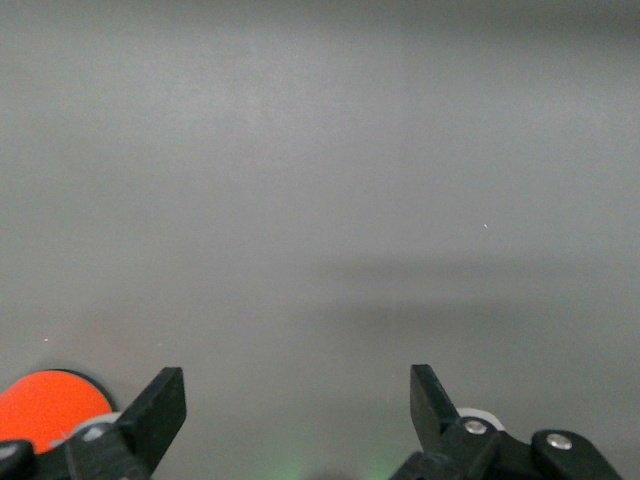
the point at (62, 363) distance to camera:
63.1 cm.
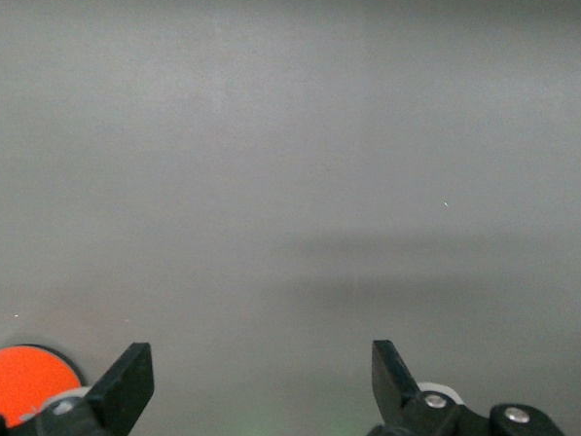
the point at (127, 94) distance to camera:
54.8 cm.
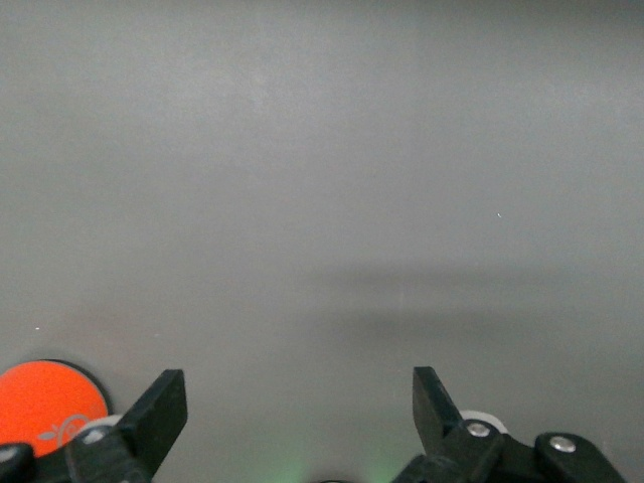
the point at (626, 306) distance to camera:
59.4 cm.
